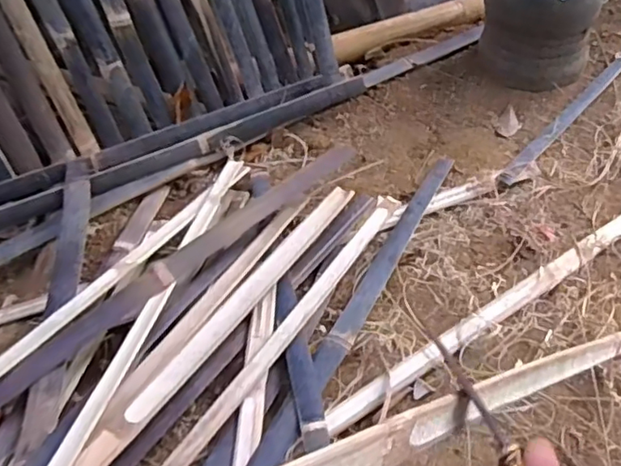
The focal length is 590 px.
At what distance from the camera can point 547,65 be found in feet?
3.740

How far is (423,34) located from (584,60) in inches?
15.74

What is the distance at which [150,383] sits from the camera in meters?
0.818

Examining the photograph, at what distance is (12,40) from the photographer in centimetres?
111.3

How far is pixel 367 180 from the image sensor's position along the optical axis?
1088 mm

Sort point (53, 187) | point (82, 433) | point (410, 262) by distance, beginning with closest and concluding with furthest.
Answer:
1. point (82, 433)
2. point (410, 262)
3. point (53, 187)

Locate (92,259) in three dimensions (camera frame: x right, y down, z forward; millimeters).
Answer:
(-353, 39, 1084)

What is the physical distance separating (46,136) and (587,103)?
1.057 metres

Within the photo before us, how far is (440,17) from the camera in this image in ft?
4.558

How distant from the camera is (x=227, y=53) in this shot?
120.2 centimetres

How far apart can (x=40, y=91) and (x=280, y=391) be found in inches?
28.16

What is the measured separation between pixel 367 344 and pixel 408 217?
24.7 cm

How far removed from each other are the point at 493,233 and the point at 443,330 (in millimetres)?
214

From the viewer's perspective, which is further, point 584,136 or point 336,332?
point 584,136

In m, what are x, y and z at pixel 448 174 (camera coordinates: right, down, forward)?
(0.268, -0.113, 1.082)

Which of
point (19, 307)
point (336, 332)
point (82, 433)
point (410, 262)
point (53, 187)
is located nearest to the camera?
point (82, 433)

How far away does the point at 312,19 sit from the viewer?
3.798 feet

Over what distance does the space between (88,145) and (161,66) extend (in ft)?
0.654

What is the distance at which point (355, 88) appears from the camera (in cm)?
119.8

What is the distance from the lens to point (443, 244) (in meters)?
0.967

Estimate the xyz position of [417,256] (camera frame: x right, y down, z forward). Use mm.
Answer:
(181, 36, 953)

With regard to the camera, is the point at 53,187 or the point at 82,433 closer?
the point at 82,433

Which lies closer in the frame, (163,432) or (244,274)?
(163,432)
